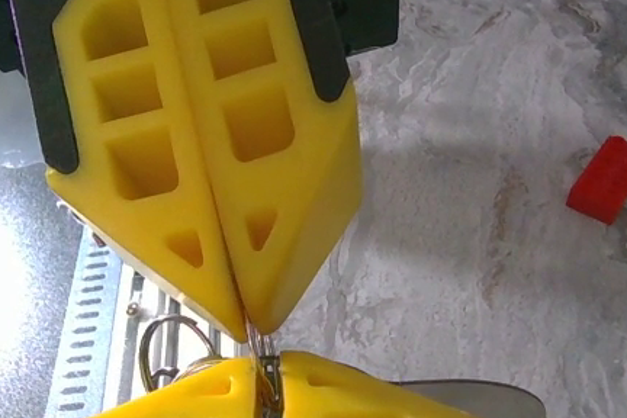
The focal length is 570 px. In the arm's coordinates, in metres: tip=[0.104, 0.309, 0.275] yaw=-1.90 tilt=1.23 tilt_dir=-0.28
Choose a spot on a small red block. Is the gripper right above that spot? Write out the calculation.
Small red block: pixel (613, 174)
Spot straight below the gripper: (271, 382)
Offset right in the image ≈ 0.210 m
Offset up in the image ≈ 0.230 m
Image right, in the arm's axes = (cos(yaw), sin(yaw)) = (cos(-1.90), sin(-1.90)) = (-0.323, -0.946)
Image up, in the arm's axes = (-sin(yaw), cos(yaw)) = (0.946, -0.323)
Move = offset right × image right + offset up × image up = 0.210 × (-0.323, -0.946) + 0.230 × (0.946, -0.323) = (0.150, -0.273) m
New position = tip + move = (0.104, 0.309) + (0.150, -0.273) = (0.254, 0.036) m
Distance to move = √(0.150² + (-0.273)²) = 0.311 m
Lined up (within 0.02 m)? 0.311 ≥ 0.02, so no
